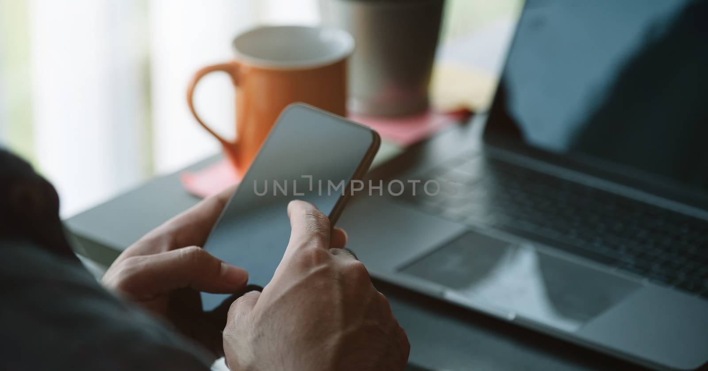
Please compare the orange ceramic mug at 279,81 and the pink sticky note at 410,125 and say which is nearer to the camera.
The orange ceramic mug.
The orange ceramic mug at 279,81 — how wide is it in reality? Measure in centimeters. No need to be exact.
11 cm.
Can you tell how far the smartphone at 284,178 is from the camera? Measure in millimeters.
587 mm.
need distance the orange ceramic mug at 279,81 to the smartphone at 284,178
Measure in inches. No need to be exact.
5 in.
